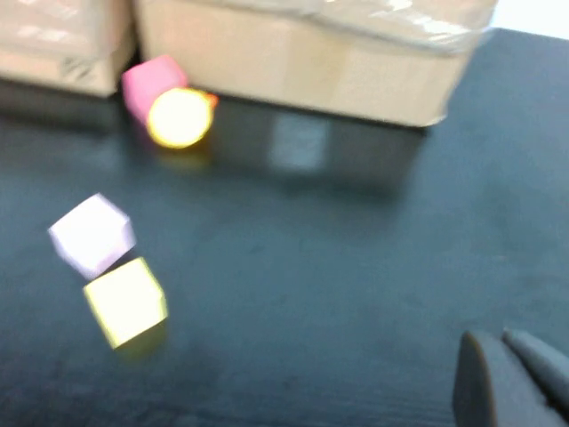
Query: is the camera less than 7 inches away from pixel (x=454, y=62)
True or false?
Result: False
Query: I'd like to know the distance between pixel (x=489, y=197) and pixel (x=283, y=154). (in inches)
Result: The distance of pixel (x=489, y=197) from pixel (x=283, y=154) is about 7.4 inches.
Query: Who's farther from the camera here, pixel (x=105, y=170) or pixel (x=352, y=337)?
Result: Of the pair pixel (x=105, y=170) and pixel (x=352, y=337), the one farther out is pixel (x=105, y=170).
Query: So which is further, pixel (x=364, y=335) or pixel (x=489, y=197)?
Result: When pixel (x=364, y=335) and pixel (x=489, y=197) are compared by camera distance, the farther is pixel (x=489, y=197).
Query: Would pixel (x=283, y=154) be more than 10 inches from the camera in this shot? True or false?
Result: True
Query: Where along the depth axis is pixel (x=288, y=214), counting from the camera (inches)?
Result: The distance between the lens and pixel (x=288, y=214) is 17.6 inches.
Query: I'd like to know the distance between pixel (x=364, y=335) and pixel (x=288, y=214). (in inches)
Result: Measured in 3D, the distance from pixel (x=364, y=335) to pixel (x=288, y=214) is 4.6 inches.
